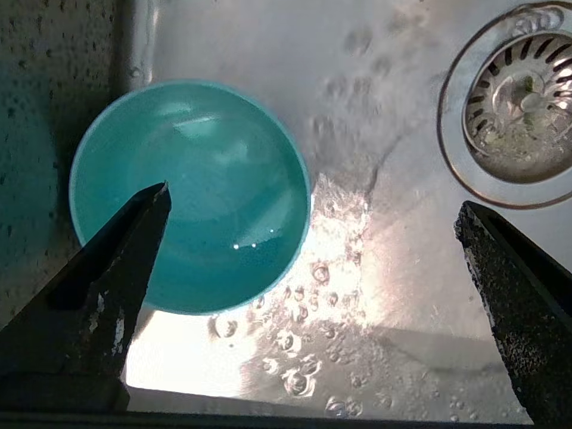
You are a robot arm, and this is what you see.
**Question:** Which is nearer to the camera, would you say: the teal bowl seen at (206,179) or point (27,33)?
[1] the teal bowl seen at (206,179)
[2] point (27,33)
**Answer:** 2

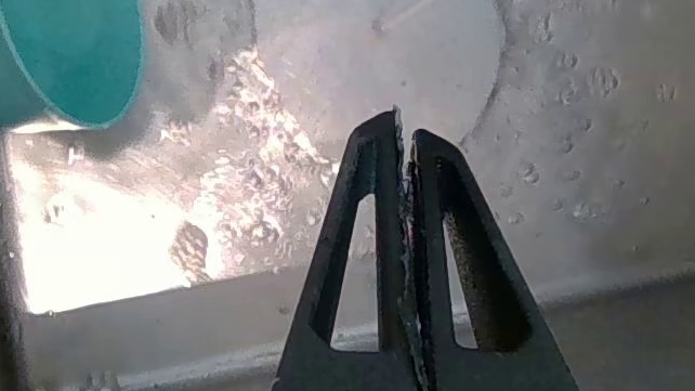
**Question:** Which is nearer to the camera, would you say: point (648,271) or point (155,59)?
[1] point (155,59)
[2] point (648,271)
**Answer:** 1

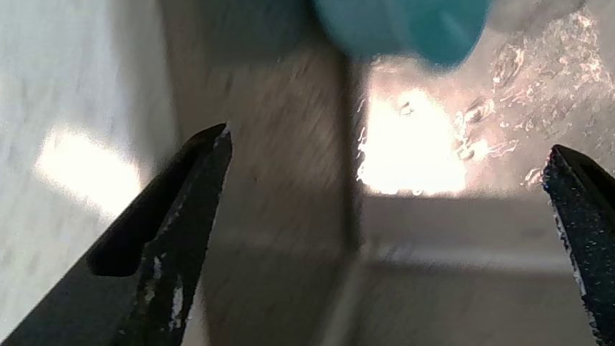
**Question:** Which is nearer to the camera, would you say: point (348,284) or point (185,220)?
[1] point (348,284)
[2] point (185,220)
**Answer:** 2

